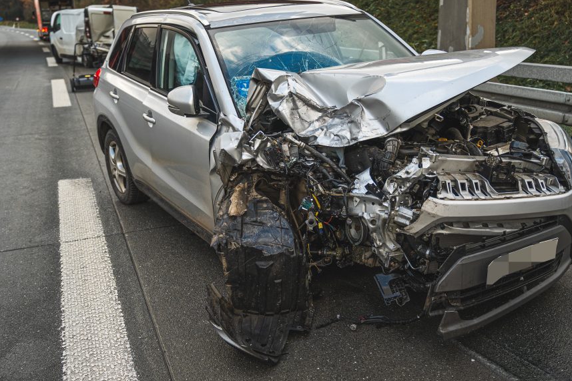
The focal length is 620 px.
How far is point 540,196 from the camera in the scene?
3.13 metres

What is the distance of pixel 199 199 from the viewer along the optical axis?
4.26 meters

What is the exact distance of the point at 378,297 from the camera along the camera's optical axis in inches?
155

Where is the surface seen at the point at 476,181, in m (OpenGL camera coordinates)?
(0.96, 0.05, -3.08)

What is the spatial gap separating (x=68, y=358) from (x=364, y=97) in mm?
2222

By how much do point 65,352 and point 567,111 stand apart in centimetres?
543

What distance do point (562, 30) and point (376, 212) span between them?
10.8m

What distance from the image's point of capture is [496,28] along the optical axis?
13.9 metres

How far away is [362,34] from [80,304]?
296cm

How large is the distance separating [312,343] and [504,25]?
40.1ft

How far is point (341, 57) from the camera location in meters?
4.64

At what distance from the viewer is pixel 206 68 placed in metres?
4.29

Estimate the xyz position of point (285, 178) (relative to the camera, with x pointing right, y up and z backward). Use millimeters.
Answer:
(-3, 71, -3652)

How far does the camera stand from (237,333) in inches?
132

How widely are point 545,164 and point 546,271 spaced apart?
60 cm

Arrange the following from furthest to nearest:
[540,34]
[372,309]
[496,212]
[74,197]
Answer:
1. [540,34]
2. [74,197]
3. [372,309]
4. [496,212]

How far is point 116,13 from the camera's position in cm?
2082

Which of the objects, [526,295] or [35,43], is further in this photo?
[35,43]

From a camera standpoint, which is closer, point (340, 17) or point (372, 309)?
point (372, 309)

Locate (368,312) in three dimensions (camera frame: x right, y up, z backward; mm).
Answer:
(505, -751, -3765)

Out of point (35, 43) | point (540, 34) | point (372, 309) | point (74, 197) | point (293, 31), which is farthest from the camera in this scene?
point (35, 43)

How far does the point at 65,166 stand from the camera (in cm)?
810

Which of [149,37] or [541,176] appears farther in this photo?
[149,37]
